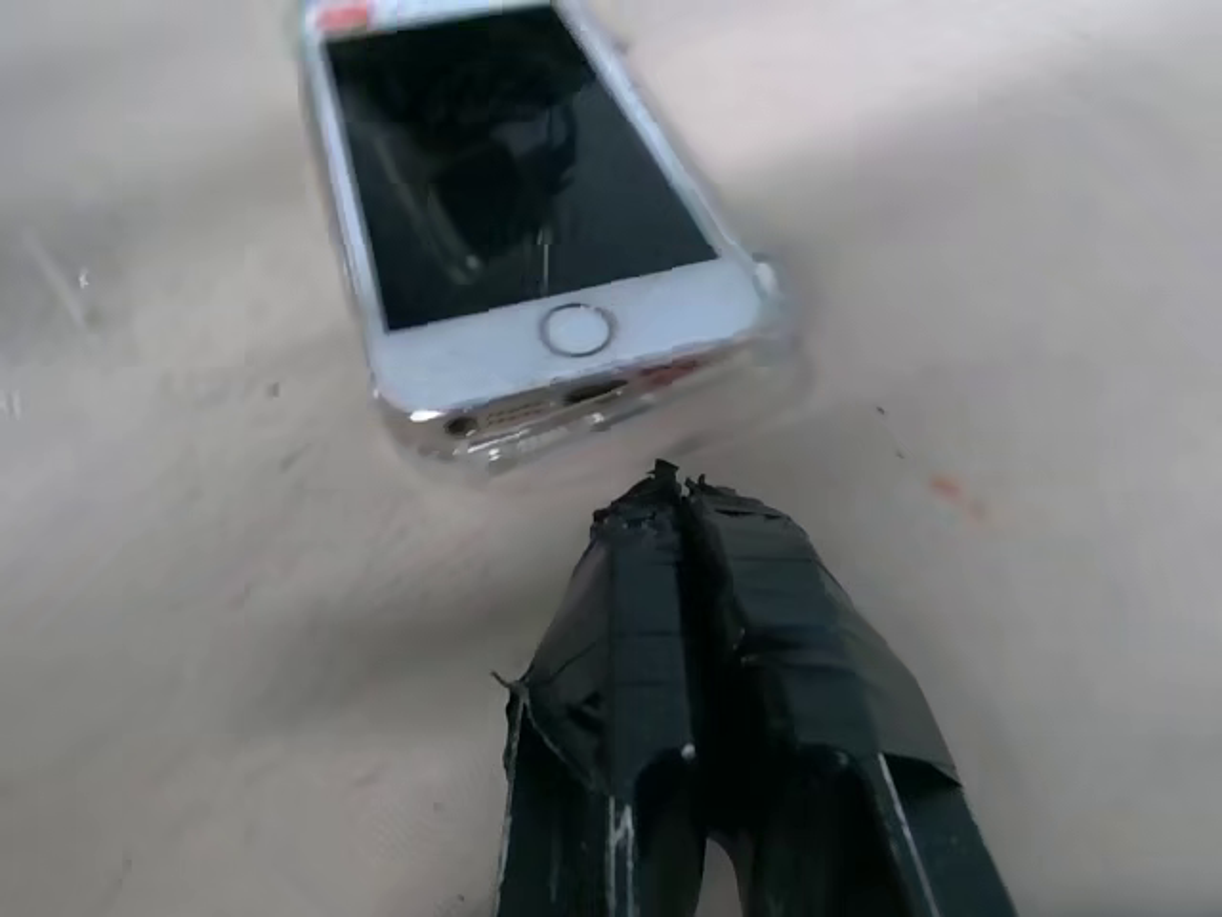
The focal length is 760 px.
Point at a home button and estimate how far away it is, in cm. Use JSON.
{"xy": [575, 329], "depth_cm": 12.2}
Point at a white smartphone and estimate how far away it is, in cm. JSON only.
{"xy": [506, 344], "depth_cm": 11.9}
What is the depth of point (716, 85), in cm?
16.1
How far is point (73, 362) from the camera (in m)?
0.133
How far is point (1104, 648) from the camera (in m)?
0.097
